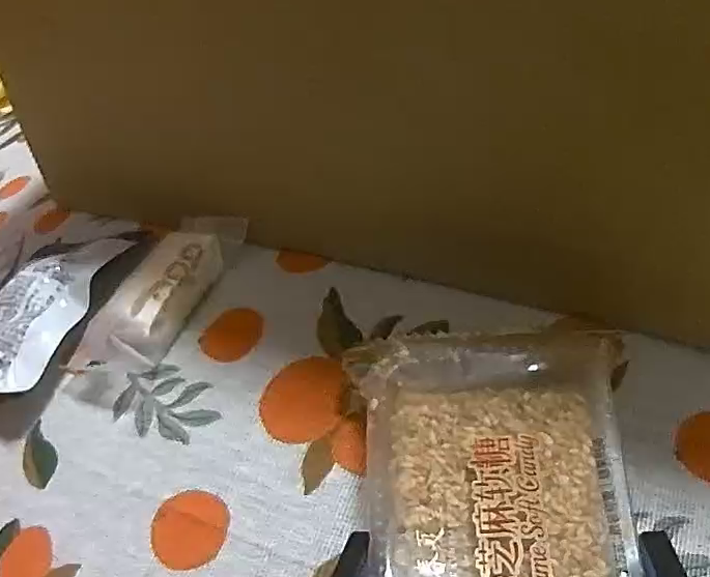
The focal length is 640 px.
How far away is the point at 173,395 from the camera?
0.561ft

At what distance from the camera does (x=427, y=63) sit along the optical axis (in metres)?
0.13

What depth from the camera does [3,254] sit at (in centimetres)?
25.3

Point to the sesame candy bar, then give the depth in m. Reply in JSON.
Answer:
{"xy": [506, 548], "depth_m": 0.099}

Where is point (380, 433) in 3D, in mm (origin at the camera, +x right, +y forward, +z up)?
(5, 124, -28)

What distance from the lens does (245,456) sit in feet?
0.49

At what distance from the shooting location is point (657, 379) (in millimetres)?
144

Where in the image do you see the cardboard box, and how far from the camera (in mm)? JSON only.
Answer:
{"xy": [482, 92], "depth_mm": 131}

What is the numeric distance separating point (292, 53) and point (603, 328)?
10.7 centimetres

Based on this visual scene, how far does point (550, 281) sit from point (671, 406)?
45 millimetres

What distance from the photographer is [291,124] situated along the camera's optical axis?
0.17 m

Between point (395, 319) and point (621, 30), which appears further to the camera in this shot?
point (395, 319)

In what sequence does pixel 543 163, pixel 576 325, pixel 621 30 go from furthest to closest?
pixel 576 325 → pixel 543 163 → pixel 621 30

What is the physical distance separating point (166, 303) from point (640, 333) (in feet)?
0.44

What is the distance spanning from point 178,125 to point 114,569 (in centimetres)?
12.6

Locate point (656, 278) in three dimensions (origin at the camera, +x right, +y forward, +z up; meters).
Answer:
(0.071, 0.140, 0.004)

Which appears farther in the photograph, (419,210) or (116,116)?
(116,116)

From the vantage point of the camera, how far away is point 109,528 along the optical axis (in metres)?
0.14

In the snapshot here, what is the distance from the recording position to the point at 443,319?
0.17 m
